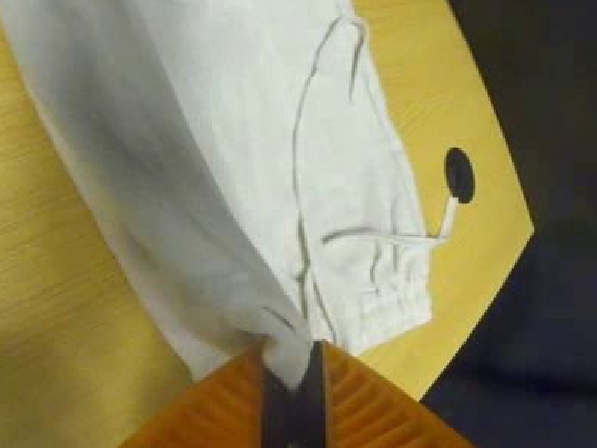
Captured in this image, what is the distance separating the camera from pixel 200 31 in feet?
0.807

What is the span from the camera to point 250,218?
260 mm

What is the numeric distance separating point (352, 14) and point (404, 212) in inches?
7.29

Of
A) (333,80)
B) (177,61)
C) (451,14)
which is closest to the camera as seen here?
(177,61)

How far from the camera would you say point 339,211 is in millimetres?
307

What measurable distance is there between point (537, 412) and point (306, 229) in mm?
441

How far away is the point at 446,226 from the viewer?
0.416 meters

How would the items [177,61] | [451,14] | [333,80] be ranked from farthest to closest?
1. [451,14]
2. [333,80]
3. [177,61]

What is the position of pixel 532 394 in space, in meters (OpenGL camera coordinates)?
(0.286, -0.254, -0.521)

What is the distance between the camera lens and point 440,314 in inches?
15.67

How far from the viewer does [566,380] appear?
0.516 m

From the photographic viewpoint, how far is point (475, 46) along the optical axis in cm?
50.2

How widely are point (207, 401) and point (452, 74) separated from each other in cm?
46.6

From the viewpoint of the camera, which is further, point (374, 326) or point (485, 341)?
point (485, 341)

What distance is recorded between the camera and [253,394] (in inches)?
4.67

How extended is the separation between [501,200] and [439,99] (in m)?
0.165

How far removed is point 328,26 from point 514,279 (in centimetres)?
43.8

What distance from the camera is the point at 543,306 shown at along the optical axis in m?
0.559

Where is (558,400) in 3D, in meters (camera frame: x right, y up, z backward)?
(0.312, -0.261, -0.497)

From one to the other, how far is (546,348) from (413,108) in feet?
1.312

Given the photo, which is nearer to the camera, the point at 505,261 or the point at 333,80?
the point at 333,80

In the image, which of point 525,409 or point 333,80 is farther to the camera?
point 525,409

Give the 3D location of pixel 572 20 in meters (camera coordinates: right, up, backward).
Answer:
(0.266, 0.206, -0.369)
